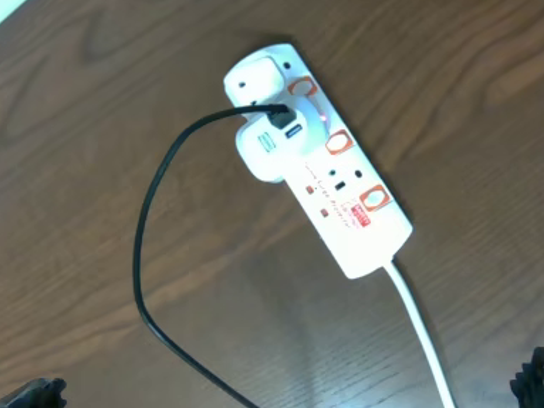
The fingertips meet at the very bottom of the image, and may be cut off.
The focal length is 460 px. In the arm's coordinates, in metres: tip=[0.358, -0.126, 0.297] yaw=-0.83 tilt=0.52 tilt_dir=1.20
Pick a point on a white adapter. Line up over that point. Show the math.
White adapter: pixel (300, 149)
Where the gripper would land: (365, 288)
Gap right in the image ≈ -0.045 m
Gap up in the image ≈ 0.109 m
Image right, in the arm's axes = (cos(yaw), sin(yaw)) = (cos(-0.83), sin(-0.83)) = (0.675, -0.738)
Image up, in the arm's axes = (-sin(yaw), cos(yaw)) = (0.738, 0.675)
Move = gap right * image right + gap up * image up = -0.045 * (0.675, -0.738) + 0.109 * (0.738, 0.675) = (0.050, 0.107) m
Target = tip + move = (0.358, -0.126) + (0.050, 0.107) = (0.408, -0.019) m
Distance to move = sqrt(0.050^2 + 0.107^2) = 0.118 m
Lined up to begin with (within 0.02 m)? 0.118 >= 0.02, so no
